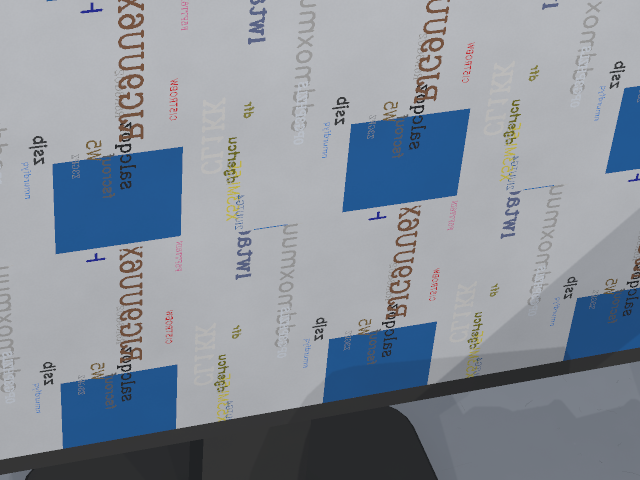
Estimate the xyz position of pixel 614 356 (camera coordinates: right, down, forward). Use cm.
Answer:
(15.0, 5.9, 90.9)

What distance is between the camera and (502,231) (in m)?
0.82

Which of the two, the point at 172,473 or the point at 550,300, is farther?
the point at 172,473

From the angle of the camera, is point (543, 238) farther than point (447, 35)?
Yes

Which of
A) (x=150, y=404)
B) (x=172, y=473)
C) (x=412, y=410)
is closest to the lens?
(x=150, y=404)

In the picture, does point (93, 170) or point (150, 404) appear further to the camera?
point (150, 404)

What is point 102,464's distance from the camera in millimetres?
960

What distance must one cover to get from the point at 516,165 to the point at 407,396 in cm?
14.5

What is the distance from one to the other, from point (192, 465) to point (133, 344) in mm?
131

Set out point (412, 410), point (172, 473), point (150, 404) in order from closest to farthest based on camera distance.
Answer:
point (150, 404) < point (172, 473) < point (412, 410)

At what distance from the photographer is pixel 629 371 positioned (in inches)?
41.60

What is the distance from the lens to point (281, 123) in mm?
741

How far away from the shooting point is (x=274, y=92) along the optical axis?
729mm

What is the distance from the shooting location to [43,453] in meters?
0.83

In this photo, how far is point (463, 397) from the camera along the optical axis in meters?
1.03

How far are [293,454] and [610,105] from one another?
9.64 inches

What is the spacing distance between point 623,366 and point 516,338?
0.668 feet

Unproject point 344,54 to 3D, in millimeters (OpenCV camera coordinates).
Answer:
(10, -76, 727)

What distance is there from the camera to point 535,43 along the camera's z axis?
2.472 ft

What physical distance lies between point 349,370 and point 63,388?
139 mm

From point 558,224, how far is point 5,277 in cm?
25.7

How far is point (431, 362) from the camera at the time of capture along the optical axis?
86.8 centimetres

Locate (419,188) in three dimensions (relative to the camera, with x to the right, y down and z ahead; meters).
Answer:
(0.044, -0.023, 0.789)
